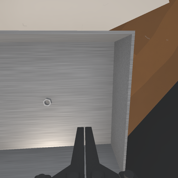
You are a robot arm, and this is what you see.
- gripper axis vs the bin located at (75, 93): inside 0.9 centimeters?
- No.
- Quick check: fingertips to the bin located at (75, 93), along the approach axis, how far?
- 66 millimeters.
